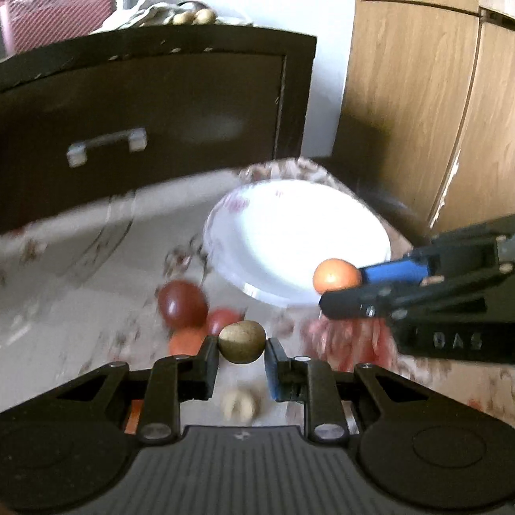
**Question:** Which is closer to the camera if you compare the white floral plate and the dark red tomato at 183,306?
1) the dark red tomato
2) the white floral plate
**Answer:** 1

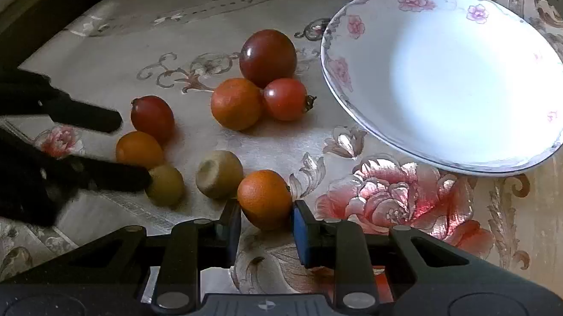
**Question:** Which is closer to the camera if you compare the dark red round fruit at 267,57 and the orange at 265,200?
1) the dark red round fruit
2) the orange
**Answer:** 2

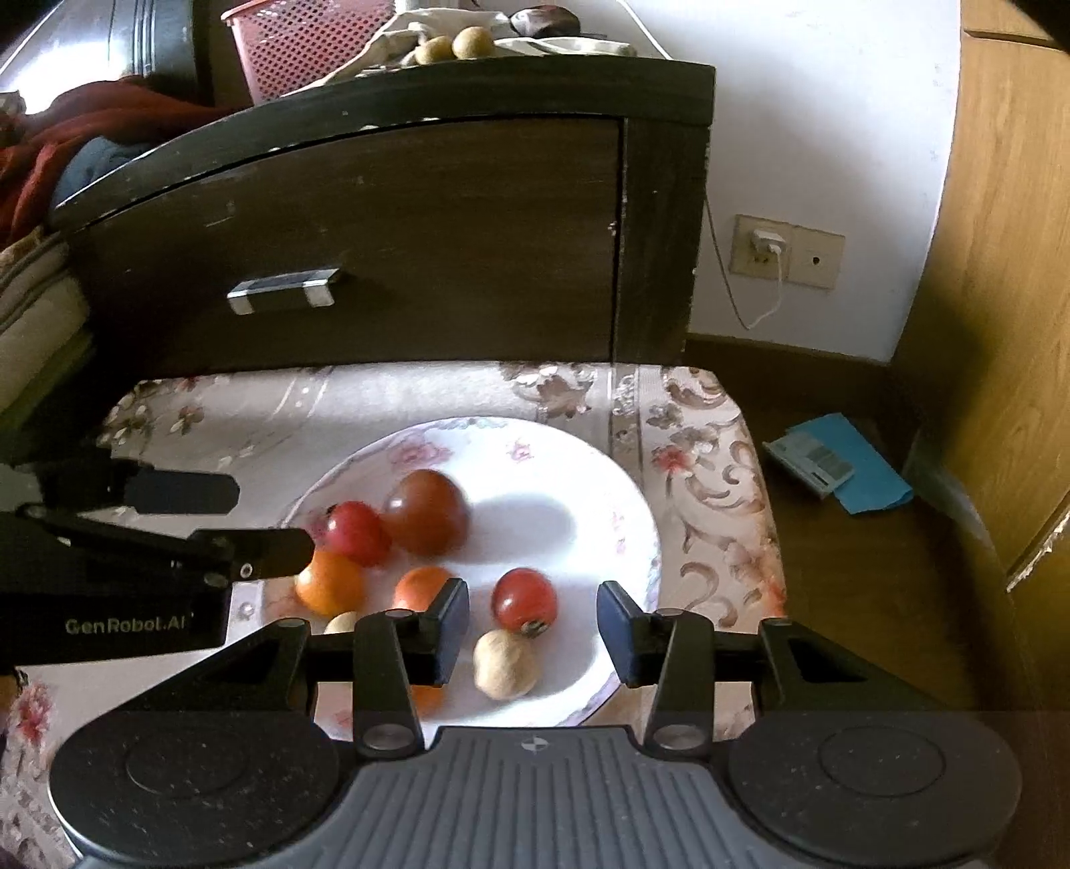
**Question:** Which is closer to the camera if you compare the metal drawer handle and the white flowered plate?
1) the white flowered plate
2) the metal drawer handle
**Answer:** 1

